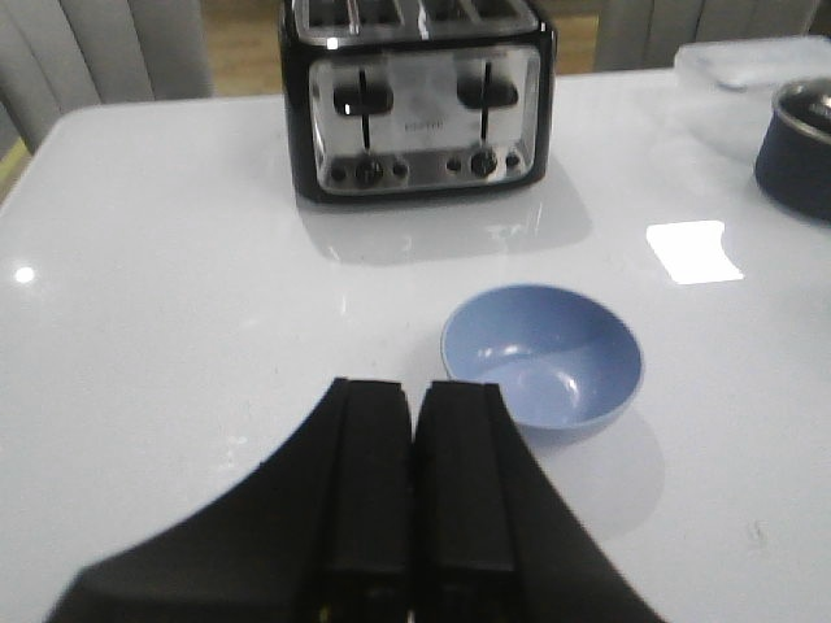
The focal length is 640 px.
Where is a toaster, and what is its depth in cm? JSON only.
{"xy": [417, 96], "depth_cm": 58.9}
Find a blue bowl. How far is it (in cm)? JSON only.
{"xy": [564, 362], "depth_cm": 48.1}
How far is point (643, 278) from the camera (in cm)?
56.2
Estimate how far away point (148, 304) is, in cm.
55.3
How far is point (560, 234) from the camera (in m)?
0.615
